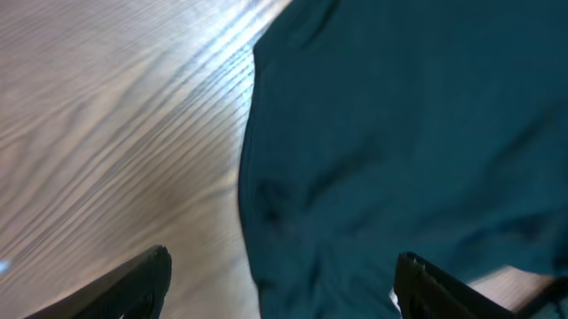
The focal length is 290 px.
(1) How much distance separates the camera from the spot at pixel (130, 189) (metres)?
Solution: Maybe 0.261 metres.
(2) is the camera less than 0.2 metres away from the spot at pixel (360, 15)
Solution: no
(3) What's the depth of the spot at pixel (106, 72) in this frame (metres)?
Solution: Depth: 0.243 metres.
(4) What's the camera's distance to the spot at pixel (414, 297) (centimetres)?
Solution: Roughly 8.3 centimetres.
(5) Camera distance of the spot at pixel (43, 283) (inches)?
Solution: About 10.1 inches.
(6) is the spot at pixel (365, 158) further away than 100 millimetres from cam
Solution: yes
